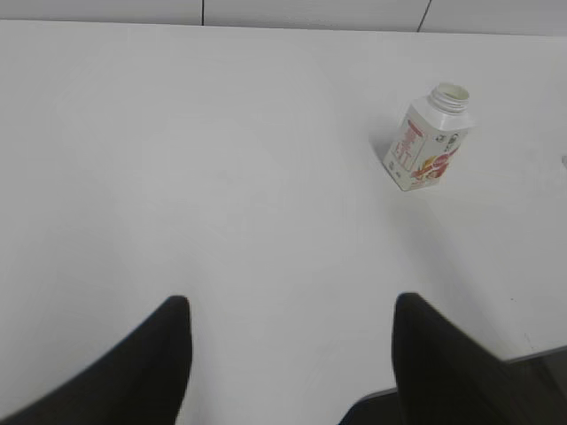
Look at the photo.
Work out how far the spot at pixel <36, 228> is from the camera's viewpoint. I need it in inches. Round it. 15 inches
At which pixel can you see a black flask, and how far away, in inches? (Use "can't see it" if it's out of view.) can't see it
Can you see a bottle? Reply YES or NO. YES
